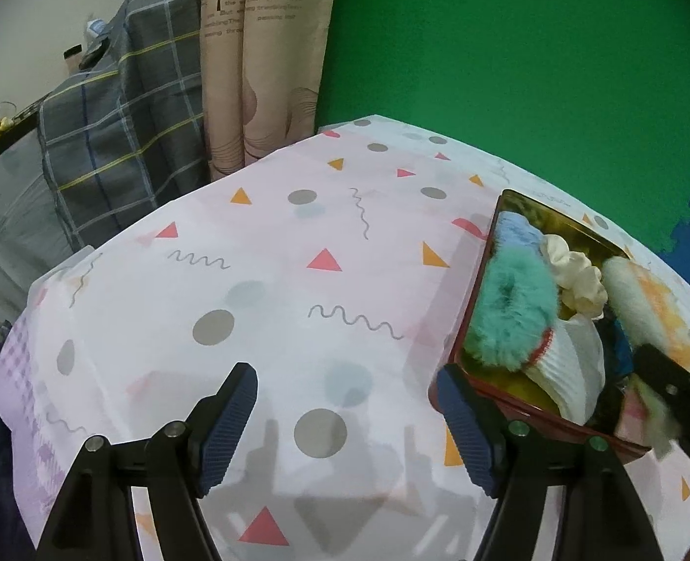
**Question:** Need depth of the spot at <522, 240> from the camera.
A) 24.4 centimetres B) 39.5 centimetres
**Answer:** A) 24.4 centimetres

**Question:** Depth reading at the spot at <352, 241>?
A) 27.6 centimetres B) 12.7 centimetres
**Answer:** A) 27.6 centimetres

**Question:** please estimate depth for the spot at <247, 360>
A) 19.0 centimetres B) 36.7 centimetres C) 70.6 centimetres D) 9.9 centimetres
**Answer:** A) 19.0 centimetres

**Question:** depth check: the spot at <425, 194> vs the spot at <133, 333>, which is farther
A) the spot at <425, 194> B) the spot at <133, 333>
**Answer:** A) the spot at <425, 194>

